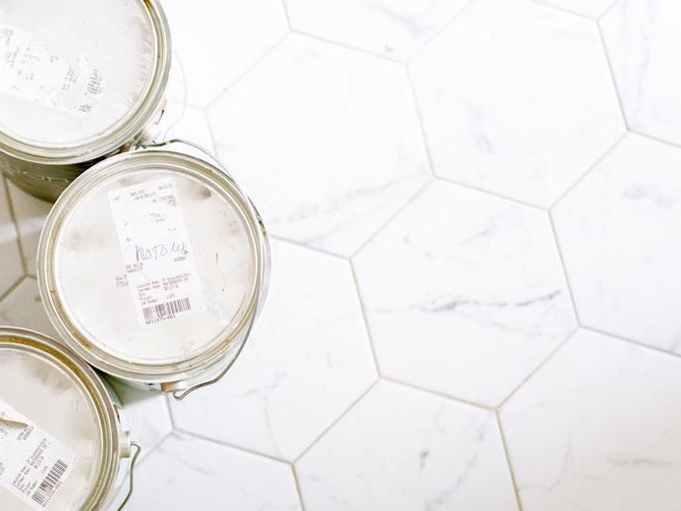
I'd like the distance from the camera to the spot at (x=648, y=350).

1.031 m

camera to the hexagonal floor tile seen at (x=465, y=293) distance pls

1.018 m

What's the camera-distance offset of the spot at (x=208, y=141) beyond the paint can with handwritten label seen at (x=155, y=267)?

0.207 m

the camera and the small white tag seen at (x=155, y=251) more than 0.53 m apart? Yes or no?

yes

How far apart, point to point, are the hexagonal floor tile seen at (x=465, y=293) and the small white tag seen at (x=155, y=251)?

0.338 m

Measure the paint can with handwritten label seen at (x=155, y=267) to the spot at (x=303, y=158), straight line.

0.260 m

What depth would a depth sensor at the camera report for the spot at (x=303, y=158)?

1.014 m

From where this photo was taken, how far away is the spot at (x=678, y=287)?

1.042 m

